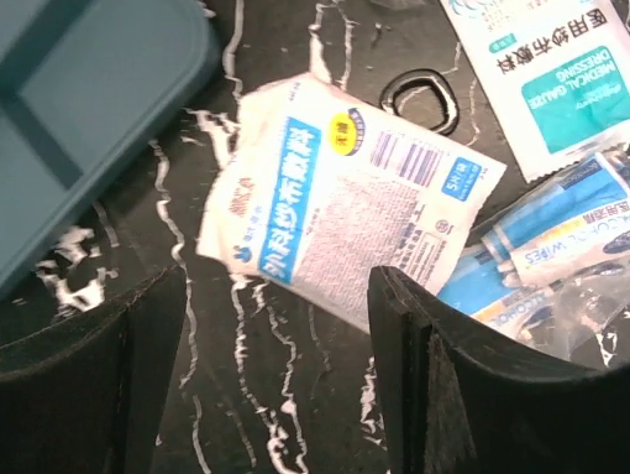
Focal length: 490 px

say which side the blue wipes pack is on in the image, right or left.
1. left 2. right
2
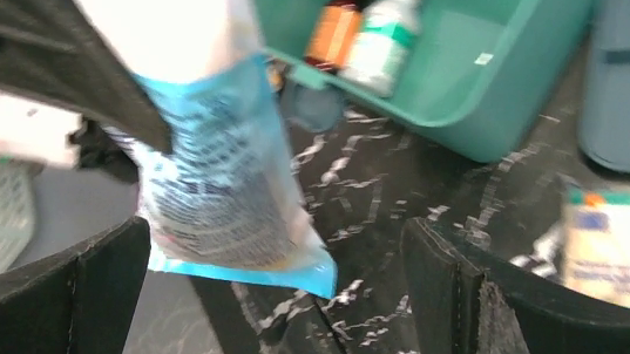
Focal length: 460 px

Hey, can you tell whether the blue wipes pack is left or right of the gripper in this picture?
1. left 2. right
1
